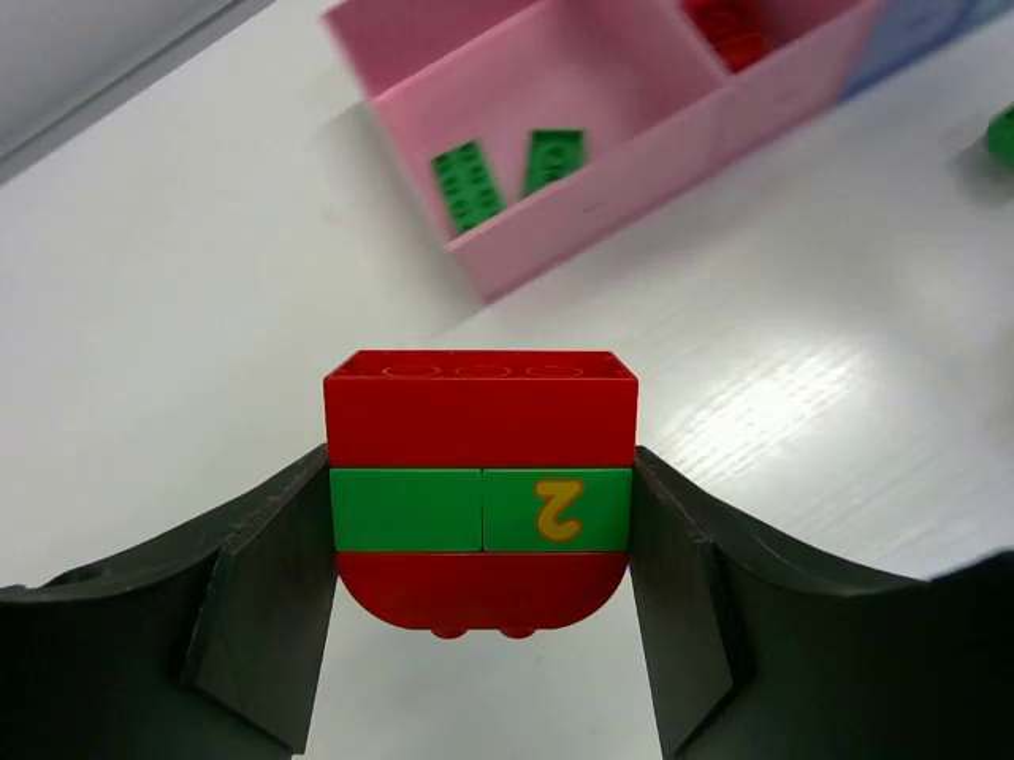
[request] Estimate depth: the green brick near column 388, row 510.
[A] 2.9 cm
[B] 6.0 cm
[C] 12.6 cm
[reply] [C] 12.6 cm
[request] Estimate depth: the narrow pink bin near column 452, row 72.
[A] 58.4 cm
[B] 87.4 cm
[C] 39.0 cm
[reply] [C] 39.0 cm
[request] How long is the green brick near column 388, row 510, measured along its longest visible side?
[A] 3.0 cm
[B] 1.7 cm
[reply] [A] 3.0 cm
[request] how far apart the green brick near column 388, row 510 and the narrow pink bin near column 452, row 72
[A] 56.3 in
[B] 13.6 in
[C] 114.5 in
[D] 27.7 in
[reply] [B] 13.6 in
